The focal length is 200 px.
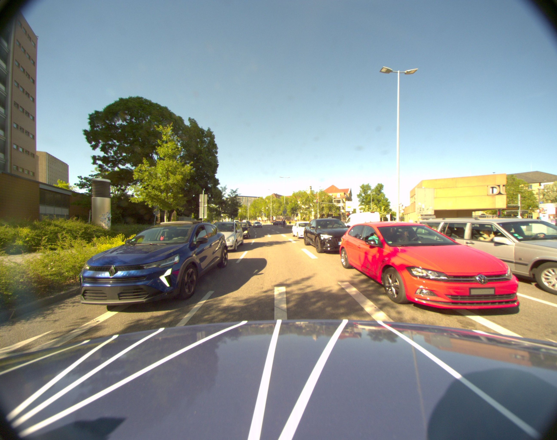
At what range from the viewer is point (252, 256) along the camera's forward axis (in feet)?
31.2

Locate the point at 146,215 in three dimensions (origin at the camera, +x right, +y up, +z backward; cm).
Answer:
(-2368, 119, -3474)

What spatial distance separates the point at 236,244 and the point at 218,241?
4219 mm

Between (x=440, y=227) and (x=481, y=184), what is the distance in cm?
3178

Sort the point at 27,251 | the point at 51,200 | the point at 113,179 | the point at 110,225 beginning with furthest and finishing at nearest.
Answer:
the point at 113,179, the point at 51,200, the point at 110,225, the point at 27,251

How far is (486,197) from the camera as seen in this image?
88.9 ft

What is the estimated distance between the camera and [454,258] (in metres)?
3.40

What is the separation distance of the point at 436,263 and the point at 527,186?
121936mm

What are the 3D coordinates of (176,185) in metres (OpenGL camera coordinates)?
(-4.86, 1.75, -9.26)

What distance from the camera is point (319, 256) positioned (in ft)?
29.0

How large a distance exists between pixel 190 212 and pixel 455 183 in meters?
42.2

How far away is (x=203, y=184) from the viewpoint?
111 ft

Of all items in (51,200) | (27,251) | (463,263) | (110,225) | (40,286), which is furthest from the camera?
(51,200)

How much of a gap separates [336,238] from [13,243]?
14.3m

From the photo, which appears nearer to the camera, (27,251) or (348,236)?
(348,236)

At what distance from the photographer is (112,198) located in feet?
54.9

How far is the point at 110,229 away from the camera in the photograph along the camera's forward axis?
1353 cm

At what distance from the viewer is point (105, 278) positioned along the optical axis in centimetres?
309

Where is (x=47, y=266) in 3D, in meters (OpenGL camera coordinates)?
(-5.76, -1.09, -4.86)

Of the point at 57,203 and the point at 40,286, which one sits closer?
the point at 40,286

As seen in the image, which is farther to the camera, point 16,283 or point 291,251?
point 291,251

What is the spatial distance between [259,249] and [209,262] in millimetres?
6107

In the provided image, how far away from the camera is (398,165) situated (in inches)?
542
